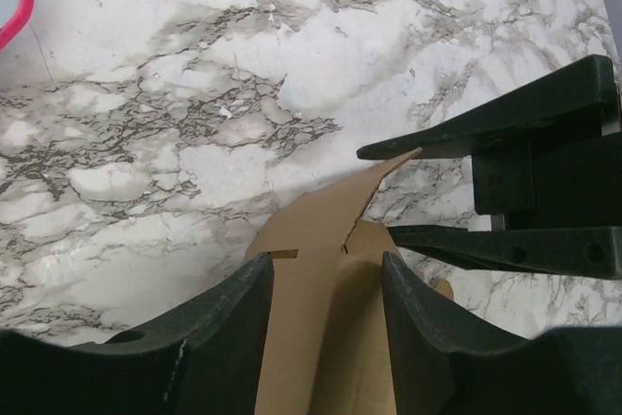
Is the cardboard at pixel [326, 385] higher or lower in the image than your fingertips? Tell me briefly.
In the image, the cardboard at pixel [326, 385] appears lower than the fingertips.

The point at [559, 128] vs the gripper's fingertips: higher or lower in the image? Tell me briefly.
In the image, the point at [559, 128] appears higher than the gripper's fingertips.

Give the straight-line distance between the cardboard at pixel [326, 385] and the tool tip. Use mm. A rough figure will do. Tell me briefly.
48 mm, roughly.

